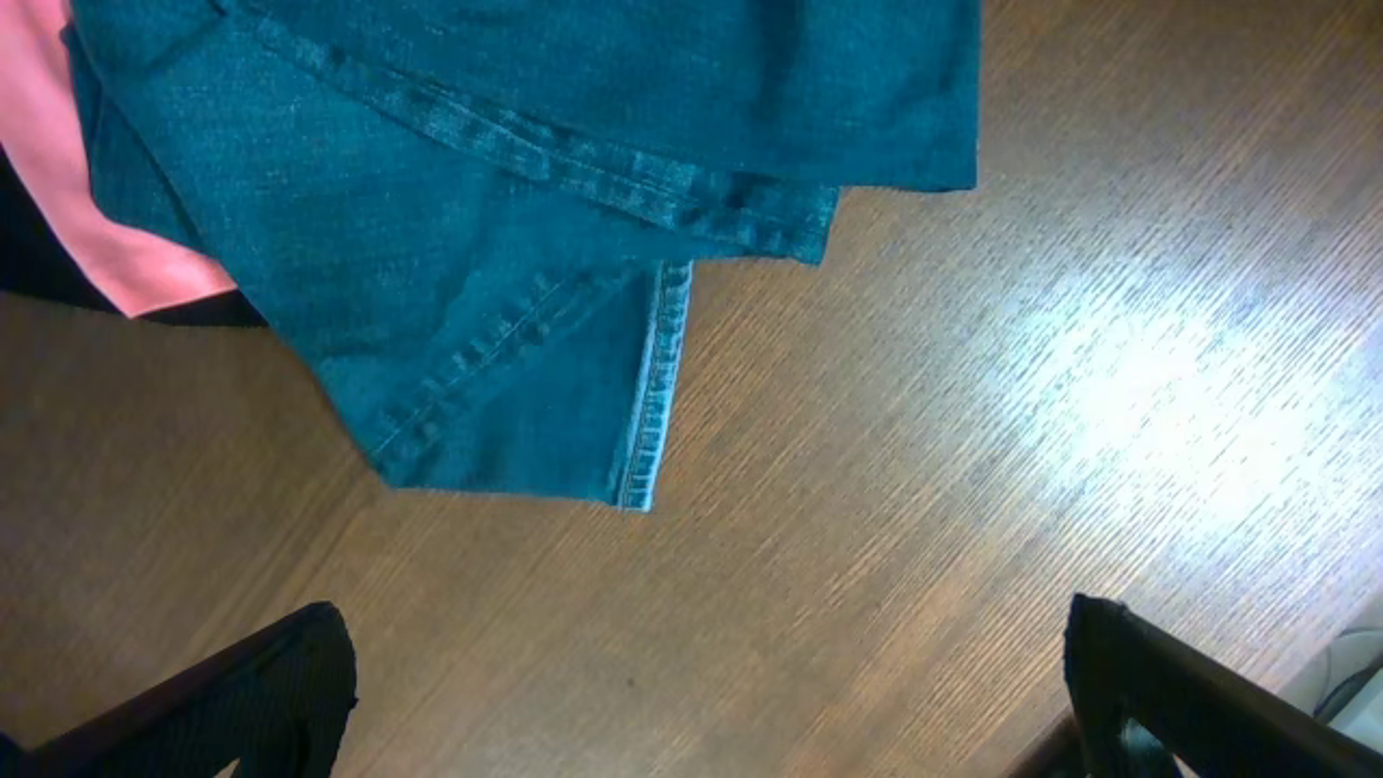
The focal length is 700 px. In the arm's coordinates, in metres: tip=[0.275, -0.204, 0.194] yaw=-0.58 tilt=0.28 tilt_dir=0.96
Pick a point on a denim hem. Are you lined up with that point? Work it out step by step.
Denim hem: pixel (651, 420)
Spot straight below the gripper: (683, 398)
Error right in the image ≈ -0.013 m
Error up in the image ≈ -0.007 m
Image right, in the arm's axes = (cos(yaw), sin(yaw)) = (cos(-0.58), sin(-0.58)) = (0.836, -0.548)
Image up, in the arm's axes = (-sin(yaw), cos(yaw)) = (0.548, 0.836)
Move = error right × image right + error up × image up = -0.013 × (0.836, -0.548) + (-0.007) × (0.548, 0.836) = (-0.015, 0.001) m
New position = tip + move = (0.275, -0.204) + (-0.015, 0.001) = (0.260, -0.203) m
Distance to move = √((-0.015)² + 0.001²) = 0.015 m
Lined up (within 0.02 m)? 0.015 < 0.02, so yes
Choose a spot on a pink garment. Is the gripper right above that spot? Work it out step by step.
Pink garment: pixel (141, 269)
Spot straight below the gripper: (683, 398)
Error right in the image ≈ -0.183 m
Error up in the image ≈ 0.052 m
Image right, in the arm's axes = (cos(yaw), sin(yaw)) = (cos(-0.58), sin(-0.58)) = (0.836, -0.548)
Image up, in the arm's axes = (-sin(yaw), cos(yaw)) = (0.548, 0.836)
Move = error right × image right + error up × image up = -0.183 × (0.836, -0.548) + 0.052 × (0.548, 0.836) = (-0.124, 0.144) m
New position = tip + move = (0.275, -0.204) + (-0.124, 0.144) = (0.151, -0.060) m
Distance to move = √((-0.124)² + 0.144²) = 0.190 m
Lined up (within 0.02 m)? 0.190 ≥ 0.02, so no
